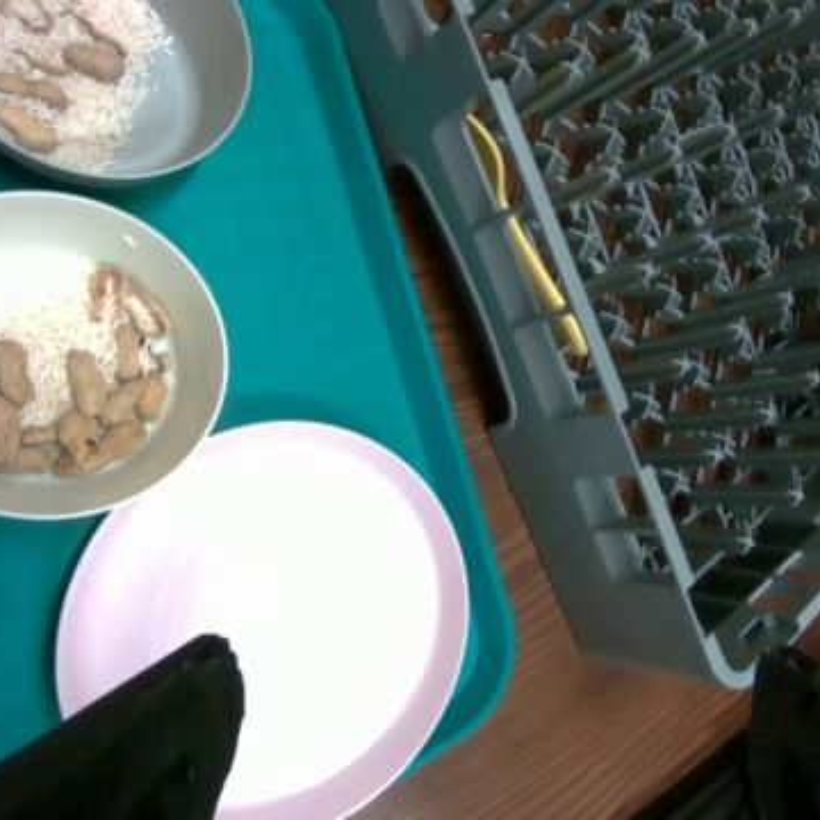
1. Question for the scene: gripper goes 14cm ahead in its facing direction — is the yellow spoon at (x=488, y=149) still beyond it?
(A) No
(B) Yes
(B)
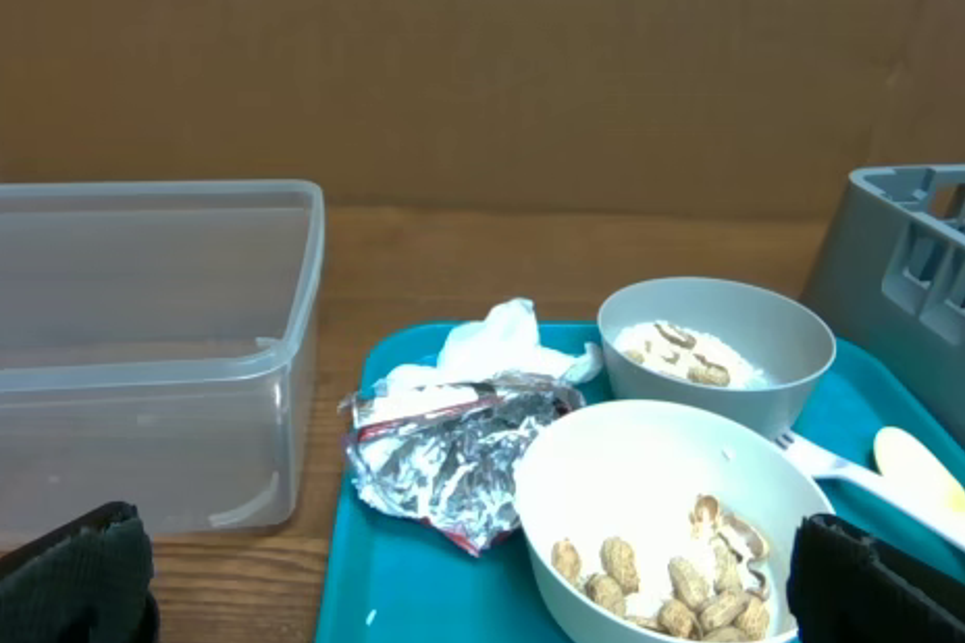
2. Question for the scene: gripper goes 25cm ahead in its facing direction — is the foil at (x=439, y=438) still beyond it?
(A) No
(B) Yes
(A)
